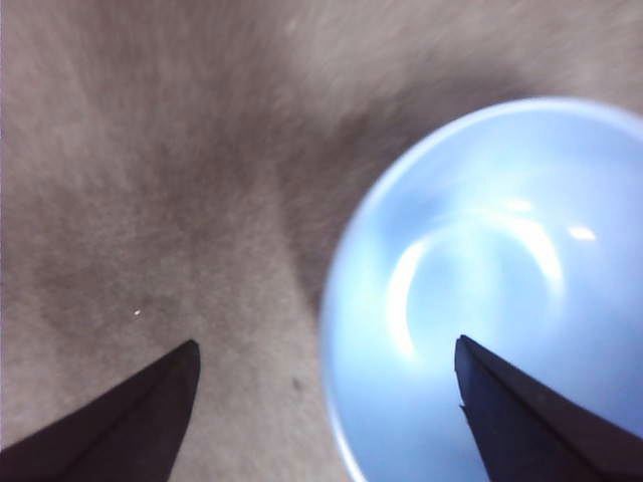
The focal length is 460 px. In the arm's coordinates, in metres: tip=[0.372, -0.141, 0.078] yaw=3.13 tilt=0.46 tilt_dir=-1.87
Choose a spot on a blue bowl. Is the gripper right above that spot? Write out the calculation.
Blue bowl: pixel (492, 291)
Going straight down, the gripper lands at: (331, 349)
Offset right in the image ~ 0.068 m
Offset up in the image ~ 0.015 m
Image right, in the arm's axes = (cos(yaw), sin(yaw)) = (cos(3.13), sin(3.13)) = (-1.000, 0.012)
Image up, in the arm's axes = (-sin(yaw), cos(yaw)) = (-0.012, -1.000)
Move = offset right * image right + offset up * image up = 0.068 * (-1.000, 0.012) + 0.015 * (-0.012, -1.000) = (-0.068, -0.014) m
Goal = tip + move = (0.372, -0.141) + (-0.068, -0.014) = (0.304, -0.155) m
Distance to move = sqrt((-0.068)**2 + (-0.014)**2) = 0.069 m
Lined up (within 0.02 m)? 0.069 >= 0.02, so no
